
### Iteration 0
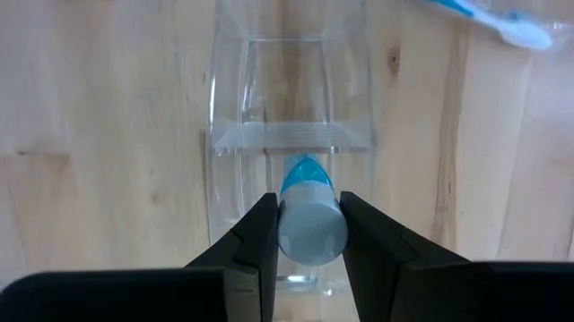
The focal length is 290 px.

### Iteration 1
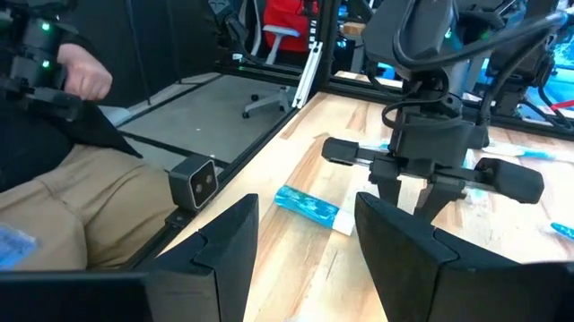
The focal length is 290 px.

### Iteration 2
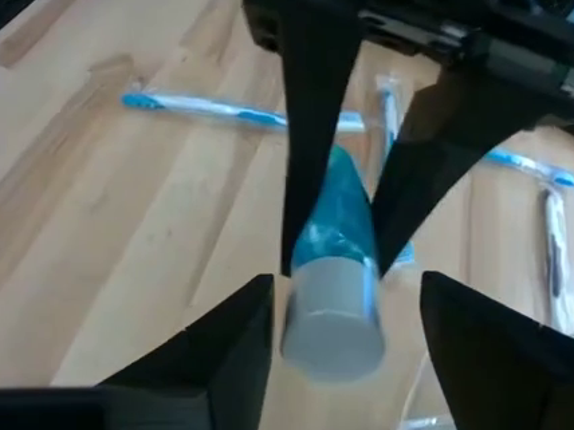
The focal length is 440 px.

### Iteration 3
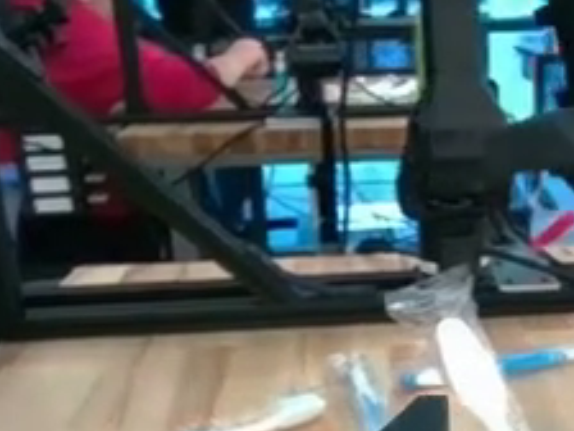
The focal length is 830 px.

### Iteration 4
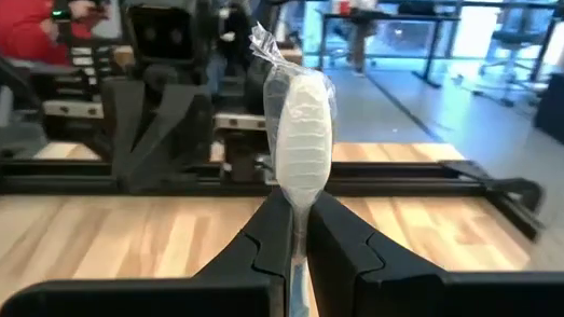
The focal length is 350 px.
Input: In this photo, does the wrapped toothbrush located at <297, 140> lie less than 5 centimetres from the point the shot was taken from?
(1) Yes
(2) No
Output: (2)
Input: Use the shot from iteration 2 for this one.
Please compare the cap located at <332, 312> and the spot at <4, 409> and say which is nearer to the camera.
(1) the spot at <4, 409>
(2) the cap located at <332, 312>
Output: (1)
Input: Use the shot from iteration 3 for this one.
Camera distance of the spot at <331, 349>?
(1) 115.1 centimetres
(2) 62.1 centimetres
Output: (2)
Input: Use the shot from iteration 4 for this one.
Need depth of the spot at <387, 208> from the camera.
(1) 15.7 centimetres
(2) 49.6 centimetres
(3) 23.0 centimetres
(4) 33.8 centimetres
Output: (2)
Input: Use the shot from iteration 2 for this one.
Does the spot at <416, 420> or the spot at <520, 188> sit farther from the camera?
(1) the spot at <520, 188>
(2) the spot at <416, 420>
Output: (1)
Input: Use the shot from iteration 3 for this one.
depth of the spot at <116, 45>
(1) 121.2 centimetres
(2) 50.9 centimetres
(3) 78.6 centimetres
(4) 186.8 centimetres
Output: (4)
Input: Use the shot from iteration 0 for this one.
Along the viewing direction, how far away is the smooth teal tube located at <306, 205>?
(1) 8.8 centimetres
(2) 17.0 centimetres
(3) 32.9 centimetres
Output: (1)
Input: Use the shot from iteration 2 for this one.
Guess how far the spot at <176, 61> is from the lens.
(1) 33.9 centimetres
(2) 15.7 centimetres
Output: (1)
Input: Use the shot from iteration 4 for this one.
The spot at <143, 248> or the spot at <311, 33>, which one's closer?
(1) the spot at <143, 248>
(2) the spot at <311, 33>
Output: (1)
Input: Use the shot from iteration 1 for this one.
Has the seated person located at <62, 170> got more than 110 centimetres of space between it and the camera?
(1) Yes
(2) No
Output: (2)
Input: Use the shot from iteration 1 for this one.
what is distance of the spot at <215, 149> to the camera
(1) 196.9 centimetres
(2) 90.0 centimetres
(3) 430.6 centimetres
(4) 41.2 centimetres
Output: (1)
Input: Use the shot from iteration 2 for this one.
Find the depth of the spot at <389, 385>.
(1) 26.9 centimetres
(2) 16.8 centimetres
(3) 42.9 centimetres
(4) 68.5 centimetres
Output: (1)
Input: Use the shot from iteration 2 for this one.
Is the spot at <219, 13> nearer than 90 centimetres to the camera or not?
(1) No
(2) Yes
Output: (2)
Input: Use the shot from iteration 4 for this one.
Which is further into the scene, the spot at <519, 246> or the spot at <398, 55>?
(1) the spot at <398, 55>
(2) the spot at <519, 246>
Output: (1)
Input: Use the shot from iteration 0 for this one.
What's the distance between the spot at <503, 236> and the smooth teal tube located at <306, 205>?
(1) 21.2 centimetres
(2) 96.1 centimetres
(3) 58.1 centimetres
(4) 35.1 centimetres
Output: (1)
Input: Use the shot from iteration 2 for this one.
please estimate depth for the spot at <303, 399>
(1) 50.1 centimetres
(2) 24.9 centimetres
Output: (2)
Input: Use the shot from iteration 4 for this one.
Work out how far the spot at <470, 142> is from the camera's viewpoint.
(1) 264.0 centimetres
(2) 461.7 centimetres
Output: (1)
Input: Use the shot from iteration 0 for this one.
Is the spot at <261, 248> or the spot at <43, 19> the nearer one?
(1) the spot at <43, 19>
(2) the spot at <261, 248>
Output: (2)
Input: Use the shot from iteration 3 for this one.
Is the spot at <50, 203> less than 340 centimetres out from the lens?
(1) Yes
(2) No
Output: (1)
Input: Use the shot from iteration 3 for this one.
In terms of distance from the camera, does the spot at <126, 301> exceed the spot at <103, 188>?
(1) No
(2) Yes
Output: (1)
